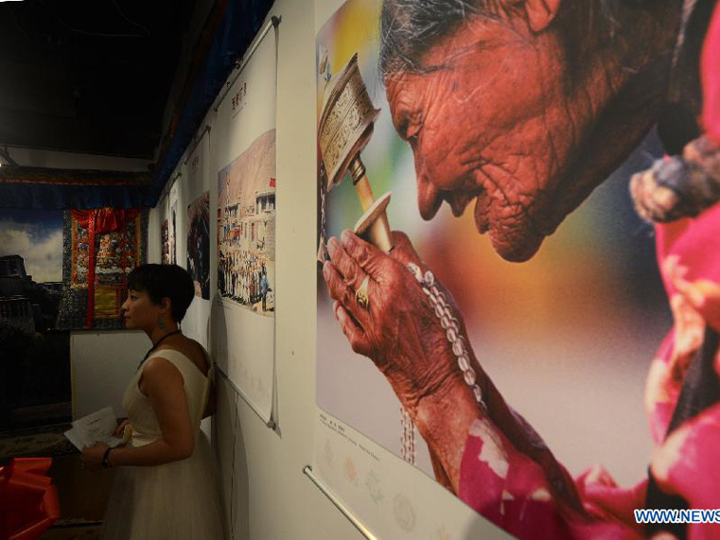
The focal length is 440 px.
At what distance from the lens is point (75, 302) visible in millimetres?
5541

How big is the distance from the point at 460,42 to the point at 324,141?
0.43m

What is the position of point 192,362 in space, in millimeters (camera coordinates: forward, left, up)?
(1756, 663, -368)

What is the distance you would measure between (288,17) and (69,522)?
3.76m

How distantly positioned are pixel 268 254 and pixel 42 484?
1.30 meters

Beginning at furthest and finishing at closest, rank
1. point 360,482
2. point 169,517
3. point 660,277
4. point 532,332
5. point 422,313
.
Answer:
point 169,517
point 360,482
point 422,313
point 532,332
point 660,277

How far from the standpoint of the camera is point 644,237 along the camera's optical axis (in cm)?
33

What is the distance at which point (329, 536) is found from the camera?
928 mm

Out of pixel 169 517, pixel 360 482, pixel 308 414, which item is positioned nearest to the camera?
pixel 360 482

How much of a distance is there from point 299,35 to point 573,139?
0.90 meters

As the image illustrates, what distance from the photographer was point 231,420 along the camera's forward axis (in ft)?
5.97

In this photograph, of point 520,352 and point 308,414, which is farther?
point 308,414

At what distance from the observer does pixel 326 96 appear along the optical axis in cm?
87

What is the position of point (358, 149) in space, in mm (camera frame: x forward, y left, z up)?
(749, 3, 205)

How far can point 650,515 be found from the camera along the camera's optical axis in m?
0.33

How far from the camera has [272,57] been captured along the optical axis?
4.13 ft

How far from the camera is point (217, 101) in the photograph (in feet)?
6.84

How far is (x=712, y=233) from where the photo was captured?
29 cm

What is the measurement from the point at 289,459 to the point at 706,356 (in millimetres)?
1076

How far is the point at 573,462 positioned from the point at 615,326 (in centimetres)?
13

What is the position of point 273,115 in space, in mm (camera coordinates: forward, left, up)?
(1252, 244, 438)

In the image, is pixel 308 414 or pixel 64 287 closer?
pixel 308 414

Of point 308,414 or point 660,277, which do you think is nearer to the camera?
point 660,277
